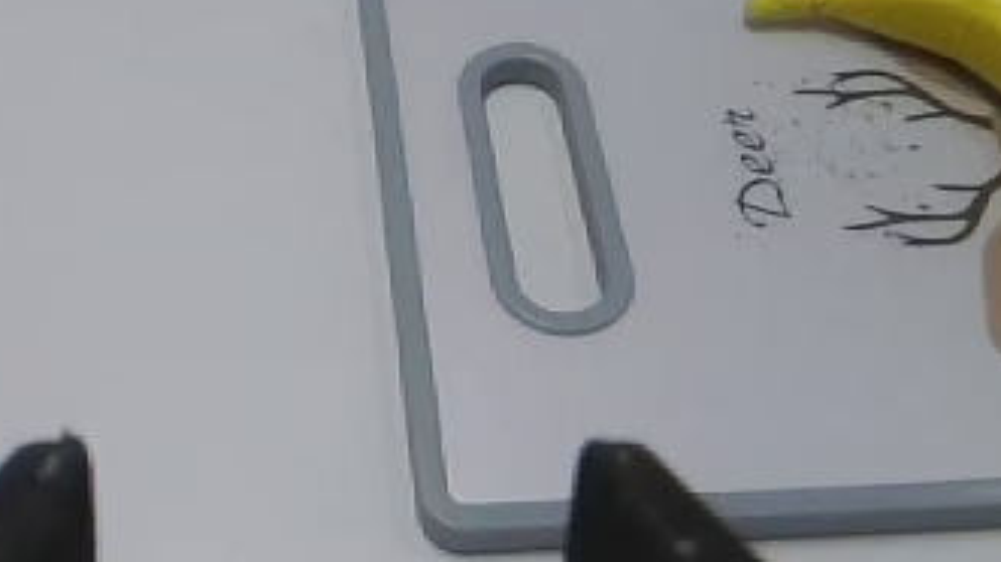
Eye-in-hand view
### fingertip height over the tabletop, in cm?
23.7 cm

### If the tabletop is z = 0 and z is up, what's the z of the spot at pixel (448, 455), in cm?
0.0 cm

